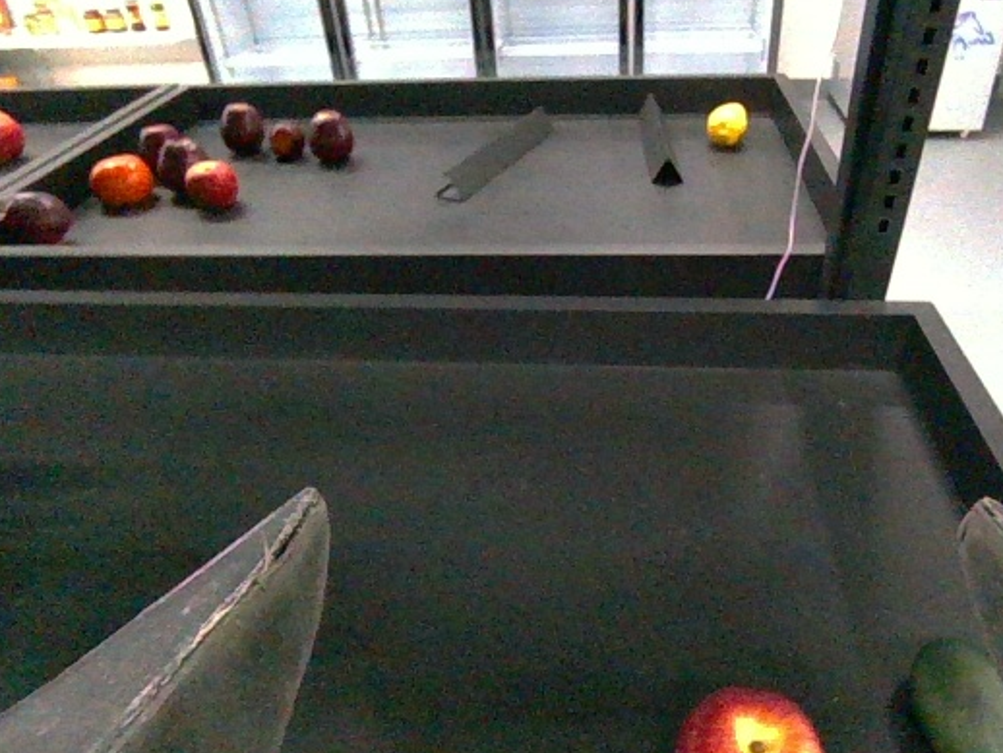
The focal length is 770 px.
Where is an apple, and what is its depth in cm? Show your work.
Position in the image: (746, 748)
Edges: (676, 746), (820, 746)
Apparent span = 820 - 676 = 144 px
Physical span ≈ 7.9 cm
Depth = focal length · physical span / apparent span = 770 · 7.9 / 144 = 42.2 cm
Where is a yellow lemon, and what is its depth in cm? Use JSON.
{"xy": [729, 119], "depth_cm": 129.6}
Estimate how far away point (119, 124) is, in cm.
128.1
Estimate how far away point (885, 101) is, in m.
0.679
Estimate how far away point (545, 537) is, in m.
0.612
